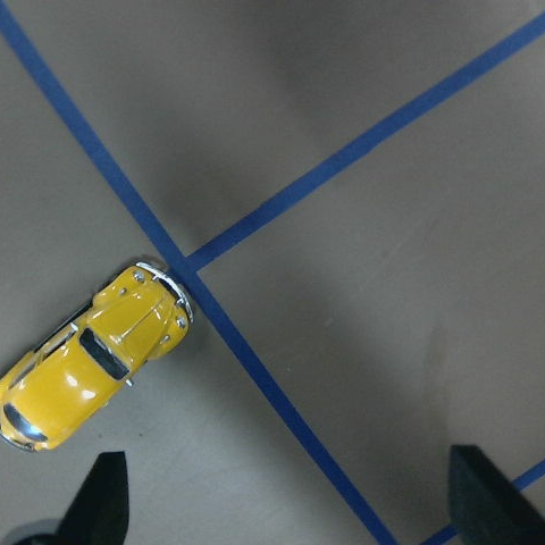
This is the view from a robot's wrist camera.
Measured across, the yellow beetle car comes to 5 cm.
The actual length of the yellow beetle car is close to 12 cm.
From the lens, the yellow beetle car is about 27 cm away.
